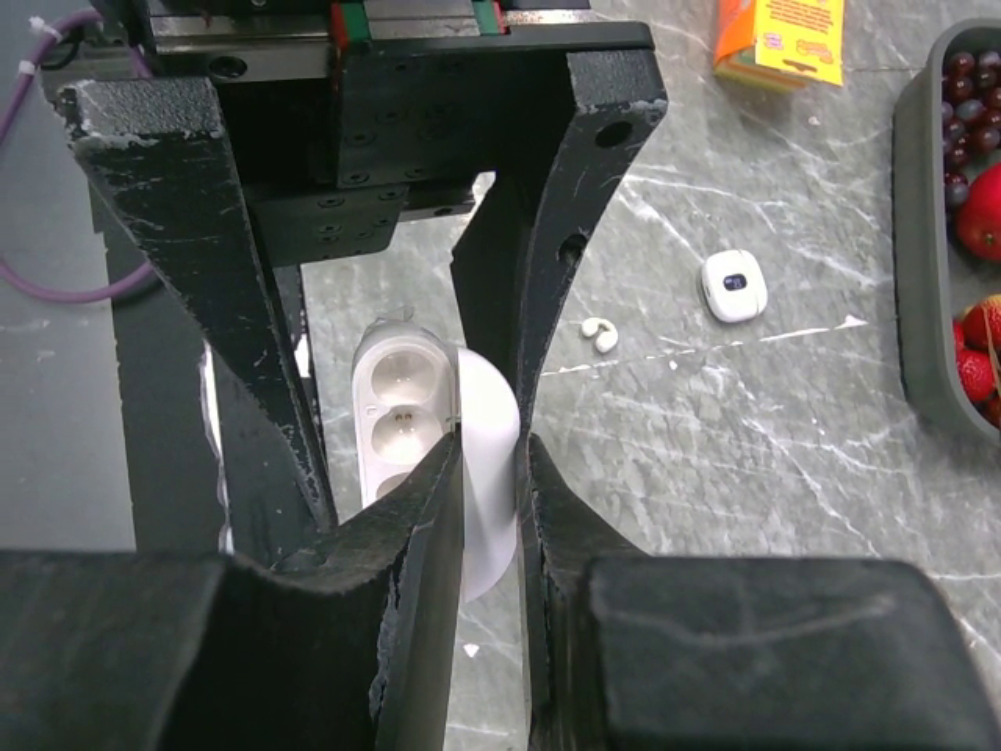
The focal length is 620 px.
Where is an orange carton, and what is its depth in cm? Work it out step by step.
Pixel: (779, 46)
Endpoints: (717, 45), (840, 45)
Span in pixels = 840 - 717 = 123 px
Physical span ~ 8.9 cm
Depth = focal length * physical span / span in pixels = 620 * 8.9 / 123 = 44.9 cm
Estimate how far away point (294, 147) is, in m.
0.136
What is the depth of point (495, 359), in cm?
17.9
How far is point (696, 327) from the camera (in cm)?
46.8
